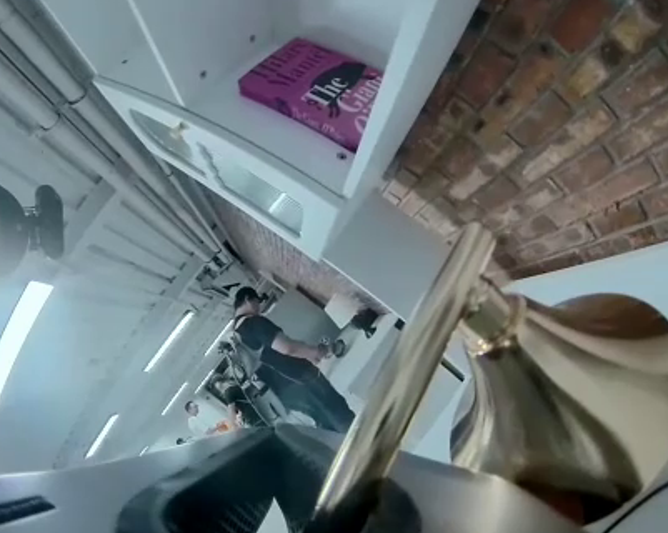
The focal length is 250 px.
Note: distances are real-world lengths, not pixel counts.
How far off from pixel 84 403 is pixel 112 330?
1481 mm

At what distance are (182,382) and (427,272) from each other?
13.853 feet

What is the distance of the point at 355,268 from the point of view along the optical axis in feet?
2.120

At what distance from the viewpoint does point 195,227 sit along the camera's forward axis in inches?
88.93

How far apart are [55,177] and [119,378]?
10.236ft

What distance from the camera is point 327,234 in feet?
1.480

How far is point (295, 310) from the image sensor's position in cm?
284.4

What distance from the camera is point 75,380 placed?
6.323 ft

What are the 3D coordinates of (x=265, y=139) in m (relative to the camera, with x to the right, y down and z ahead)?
(-0.098, -0.201, 0.368)

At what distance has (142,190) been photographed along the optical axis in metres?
1.462

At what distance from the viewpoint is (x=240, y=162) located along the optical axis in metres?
0.396

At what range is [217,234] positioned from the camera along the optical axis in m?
2.847

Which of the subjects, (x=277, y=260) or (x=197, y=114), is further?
(x=277, y=260)

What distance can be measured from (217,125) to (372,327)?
1.639m

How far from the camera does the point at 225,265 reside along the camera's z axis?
3587 millimetres

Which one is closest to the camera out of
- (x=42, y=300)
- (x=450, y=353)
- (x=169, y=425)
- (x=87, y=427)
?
(x=450, y=353)

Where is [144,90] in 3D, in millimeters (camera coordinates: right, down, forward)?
(-350, -372, 367)

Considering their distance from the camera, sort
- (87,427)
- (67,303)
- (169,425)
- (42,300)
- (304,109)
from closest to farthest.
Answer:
1. (304,109)
2. (42,300)
3. (67,303)
4. (87,427)
5. (169,425)

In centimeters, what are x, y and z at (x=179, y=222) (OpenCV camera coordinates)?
(-138.9, -44.6, 202.0)

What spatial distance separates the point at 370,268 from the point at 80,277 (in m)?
2.506

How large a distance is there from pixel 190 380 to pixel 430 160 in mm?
4346

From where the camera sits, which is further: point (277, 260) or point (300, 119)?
point (277, 260)
